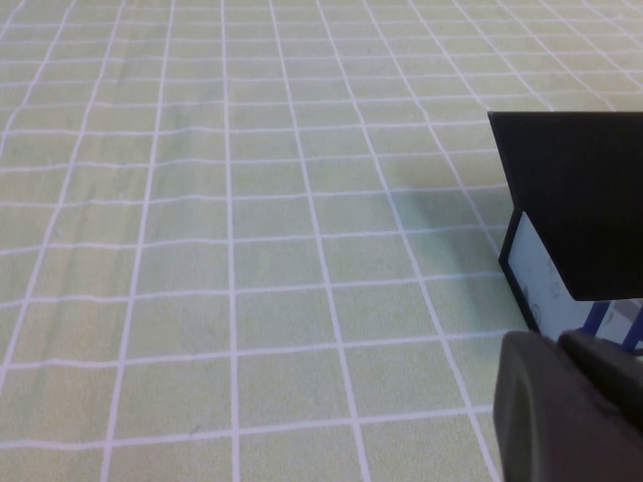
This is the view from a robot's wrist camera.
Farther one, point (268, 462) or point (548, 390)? Point (268, 462)
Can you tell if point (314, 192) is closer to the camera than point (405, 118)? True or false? True
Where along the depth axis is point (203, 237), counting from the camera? 35.1 cm
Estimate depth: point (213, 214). 36.8 cm
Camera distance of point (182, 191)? 38.4 cm
